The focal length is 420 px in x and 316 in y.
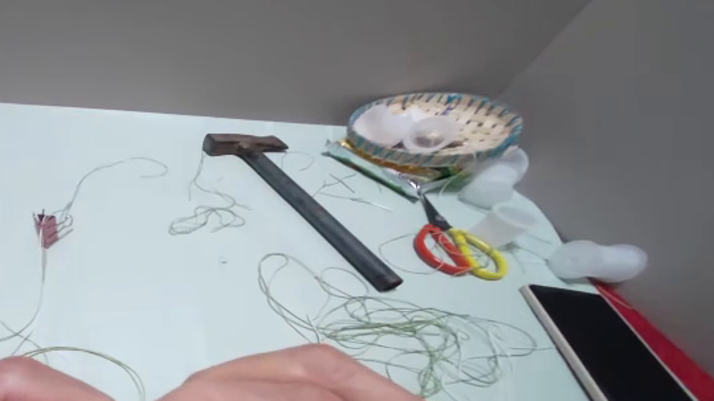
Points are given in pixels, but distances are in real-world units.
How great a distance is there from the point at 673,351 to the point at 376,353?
11.90 inches

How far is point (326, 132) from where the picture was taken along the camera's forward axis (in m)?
0.690

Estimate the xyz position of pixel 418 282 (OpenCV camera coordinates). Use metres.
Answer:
(0.057, 0.100, 0.439)

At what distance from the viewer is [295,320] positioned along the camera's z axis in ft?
1.072

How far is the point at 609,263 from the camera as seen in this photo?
20.94 inches

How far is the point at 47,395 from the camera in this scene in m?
0.064

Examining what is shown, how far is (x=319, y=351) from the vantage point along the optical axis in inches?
3.74

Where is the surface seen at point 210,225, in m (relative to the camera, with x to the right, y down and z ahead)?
(-0.126, 0.023, 0.399)

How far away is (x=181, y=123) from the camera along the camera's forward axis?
58.5 centimetres

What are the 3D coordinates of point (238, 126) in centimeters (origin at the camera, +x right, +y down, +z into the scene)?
(-15.3, -13.7, 61.7)

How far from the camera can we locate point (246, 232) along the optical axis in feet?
1.347

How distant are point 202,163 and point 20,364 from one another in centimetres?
46.3

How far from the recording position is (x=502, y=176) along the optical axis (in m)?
0.631

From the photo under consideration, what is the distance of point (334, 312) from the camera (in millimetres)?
355
